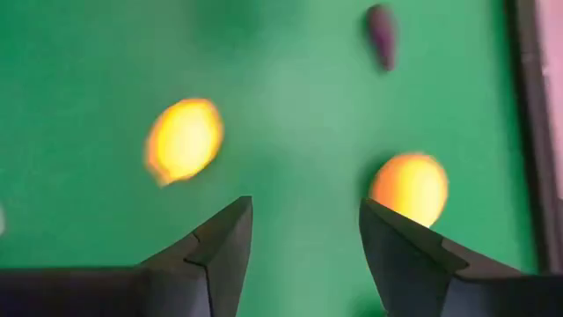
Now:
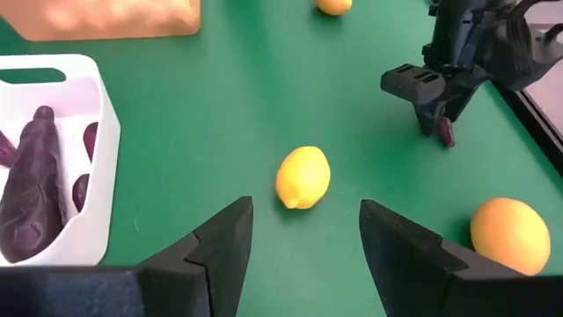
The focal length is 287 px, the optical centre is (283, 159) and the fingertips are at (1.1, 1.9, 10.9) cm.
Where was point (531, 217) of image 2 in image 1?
[429, 173]
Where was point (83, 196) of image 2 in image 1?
out of view
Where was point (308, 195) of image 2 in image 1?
[190, 167]
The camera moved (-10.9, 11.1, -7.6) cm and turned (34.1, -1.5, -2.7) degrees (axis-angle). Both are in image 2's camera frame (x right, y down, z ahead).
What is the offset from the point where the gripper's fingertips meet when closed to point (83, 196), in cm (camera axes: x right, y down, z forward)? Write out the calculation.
Same point in image 1: out of view, so can't triangulate
Depth by eye: about 25.5 cm
Right of the camera: about -18.0 cm
Down from the camera: about 3.3 cm
Offset = (right, down, depth) - fingertips = (-18.0, 3.3, 25.5) - (1.1, 1.9, 10.9) = (-19.1, 1.4, 14.6) cm
If I closed now, would that point be between the fingertips? no
